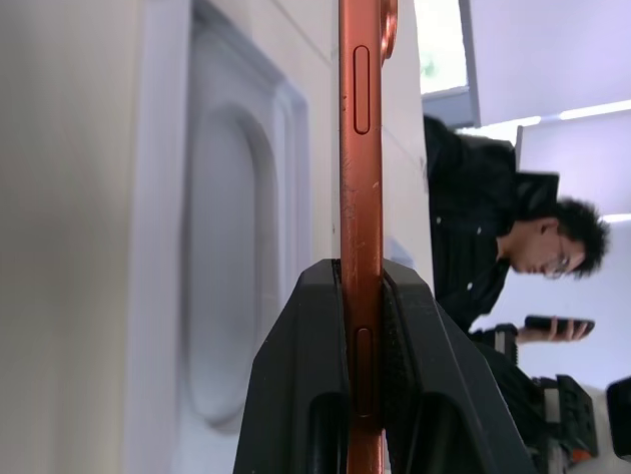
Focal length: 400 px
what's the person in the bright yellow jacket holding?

The jacket is actually black, and they're holding a dark phone-like device.

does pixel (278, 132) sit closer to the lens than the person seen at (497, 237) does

yep

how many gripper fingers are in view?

two fingers

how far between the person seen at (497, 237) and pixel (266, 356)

1016 millimetres

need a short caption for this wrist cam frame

A gripper holds a slim orange-red device edge-on next to a pale tray, with someone in the background.

